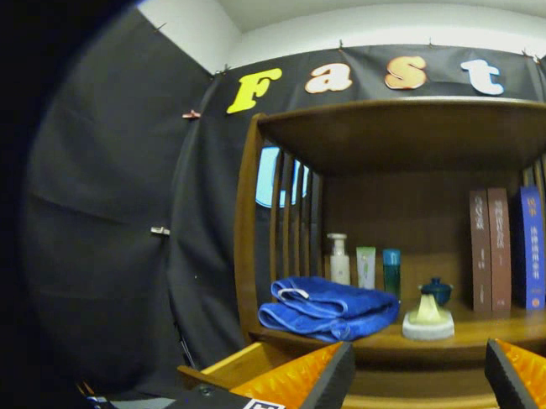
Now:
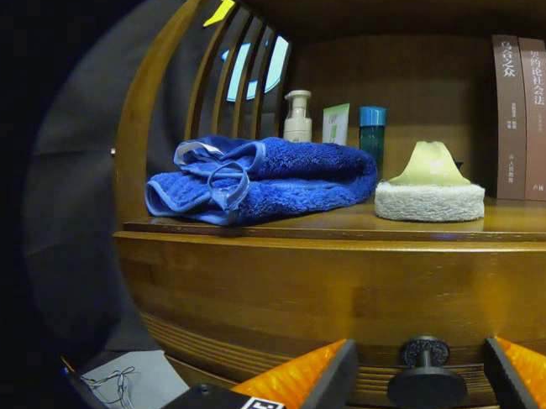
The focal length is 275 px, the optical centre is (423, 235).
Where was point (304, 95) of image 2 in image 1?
[342, 238]
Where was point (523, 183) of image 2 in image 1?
[491, 301]
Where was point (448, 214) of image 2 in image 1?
[437, 337]
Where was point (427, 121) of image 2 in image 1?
[429, 249]
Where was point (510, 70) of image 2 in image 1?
[480, 222]
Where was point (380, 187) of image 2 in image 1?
[404, 324]
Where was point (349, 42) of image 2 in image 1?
[367, 183]
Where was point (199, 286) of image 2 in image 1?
hidden
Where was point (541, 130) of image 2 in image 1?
[501, 264]
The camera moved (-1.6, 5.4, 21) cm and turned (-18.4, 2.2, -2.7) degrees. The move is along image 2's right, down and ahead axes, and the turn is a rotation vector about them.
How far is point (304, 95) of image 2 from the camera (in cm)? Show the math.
In image 1: (342, 238)
Lens distortion: too large to triangulate
Estimated depth ≈ 32.7 cm
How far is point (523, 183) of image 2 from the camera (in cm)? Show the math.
In image 1: (491, 301)
Lens distortion: too large to triangulate
Estimated depth ≈ 31.4 cm
